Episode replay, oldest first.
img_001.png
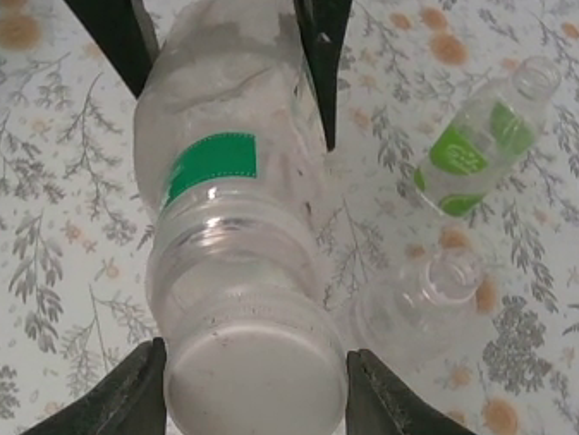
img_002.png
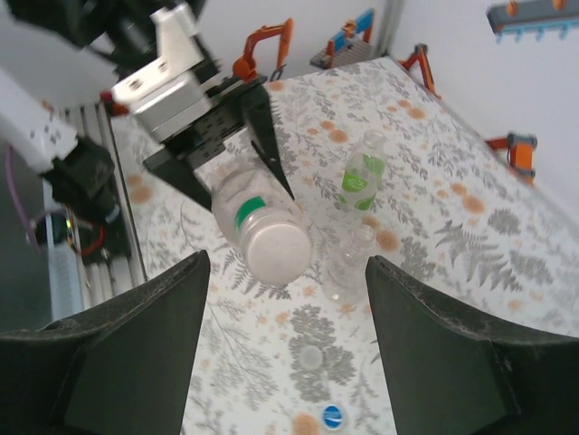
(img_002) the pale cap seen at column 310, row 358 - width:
3.2 cm
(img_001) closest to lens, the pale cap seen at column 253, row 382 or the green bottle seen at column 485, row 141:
the pale cap
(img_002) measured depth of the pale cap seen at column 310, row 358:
47.4 cm
